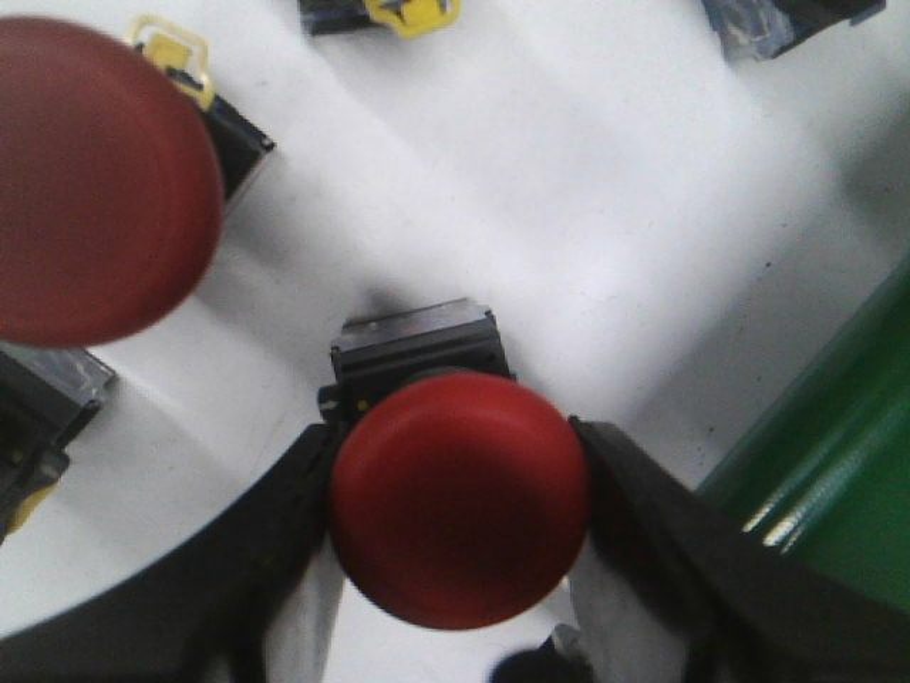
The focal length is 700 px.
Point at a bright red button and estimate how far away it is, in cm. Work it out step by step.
Location: (459, 480)
Edges: (332, 500), (587, 500)
Span in pixels = 587 - 332 = 255 px
True span ≈ 3.8 cm
Depth = focal length · true span / span in pixels = 700 · 3.8 / 255 = 10.4 cm
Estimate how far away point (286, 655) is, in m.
0.082
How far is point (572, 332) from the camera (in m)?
0.179
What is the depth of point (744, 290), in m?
0.186
